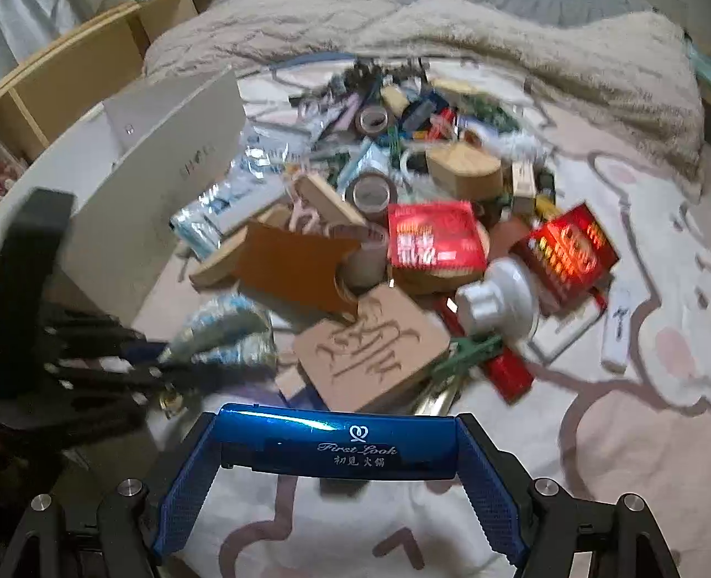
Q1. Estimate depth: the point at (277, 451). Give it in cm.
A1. Maybe 9.8 cm.

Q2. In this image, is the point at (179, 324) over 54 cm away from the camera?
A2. nope

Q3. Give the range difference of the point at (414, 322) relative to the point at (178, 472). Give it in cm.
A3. About 11.9 cm further away.

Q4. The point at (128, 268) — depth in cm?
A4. It's about 25.6 cm away.

